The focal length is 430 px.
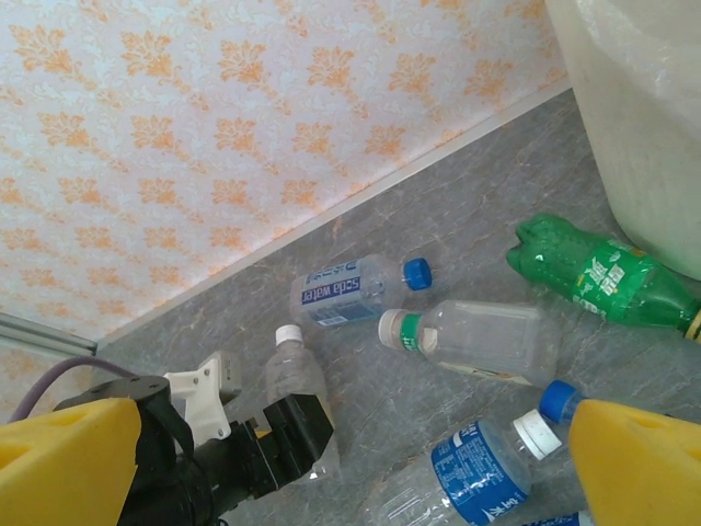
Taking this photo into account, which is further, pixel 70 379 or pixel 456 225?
pixel 70 379

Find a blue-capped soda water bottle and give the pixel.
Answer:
(345, 290)

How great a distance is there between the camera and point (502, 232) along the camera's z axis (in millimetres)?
448

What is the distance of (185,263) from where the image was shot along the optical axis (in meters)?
0.697

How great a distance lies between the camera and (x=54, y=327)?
0.786 metres

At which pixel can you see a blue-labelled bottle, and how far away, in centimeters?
(471, 482), 30.4 centimeters

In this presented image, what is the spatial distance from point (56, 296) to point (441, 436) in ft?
2.222

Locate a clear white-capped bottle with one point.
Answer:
(296, 378)

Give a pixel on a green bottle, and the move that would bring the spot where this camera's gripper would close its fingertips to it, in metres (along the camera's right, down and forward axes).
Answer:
(597, 279), offset (0.184, -0.020, 0.229)

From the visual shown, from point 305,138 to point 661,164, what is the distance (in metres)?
0.397

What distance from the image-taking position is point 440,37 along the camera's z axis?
0.462m

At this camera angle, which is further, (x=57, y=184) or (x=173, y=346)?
(x=173, y=346)

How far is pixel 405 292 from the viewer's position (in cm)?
45.9

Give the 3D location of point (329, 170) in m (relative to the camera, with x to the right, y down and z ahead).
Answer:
(-0.035, -0.122, 0.586)

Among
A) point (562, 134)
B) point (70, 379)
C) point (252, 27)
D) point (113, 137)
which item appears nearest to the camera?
point (252, 27)

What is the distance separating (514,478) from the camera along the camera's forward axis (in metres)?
0.300

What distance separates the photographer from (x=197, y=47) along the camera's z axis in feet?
1.424

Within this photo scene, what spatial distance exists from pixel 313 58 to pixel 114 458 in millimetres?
456

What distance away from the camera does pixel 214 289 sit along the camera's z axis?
26.79 inches

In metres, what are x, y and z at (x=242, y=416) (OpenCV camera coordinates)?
(-0.140, 0.196, 0.531)

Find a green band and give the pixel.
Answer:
[410,331]

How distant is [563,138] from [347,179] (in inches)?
10.88
